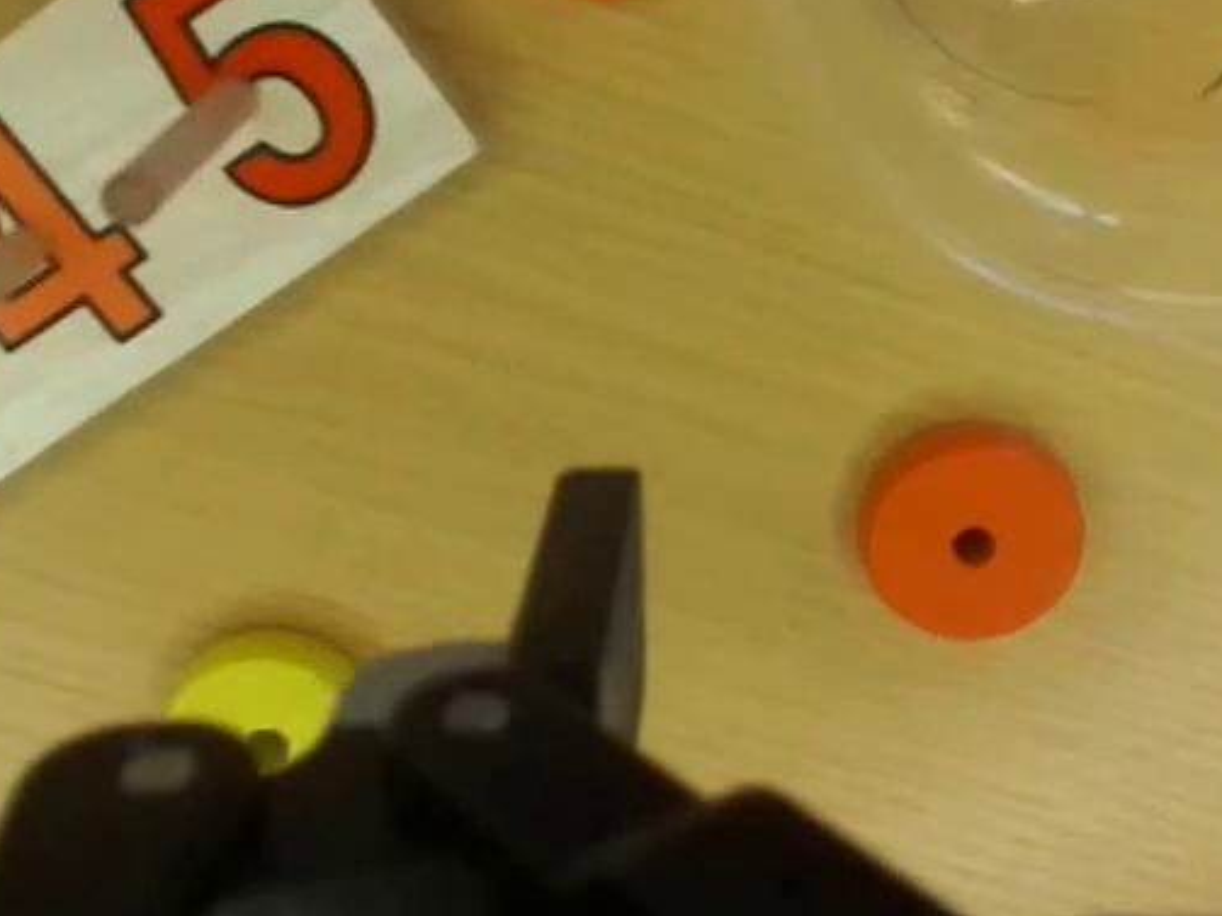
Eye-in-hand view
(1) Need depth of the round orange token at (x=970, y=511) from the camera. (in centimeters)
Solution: Somewhere near 29.5 centimeters.
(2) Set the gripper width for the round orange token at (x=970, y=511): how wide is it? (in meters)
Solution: Close to 0.037 meters.
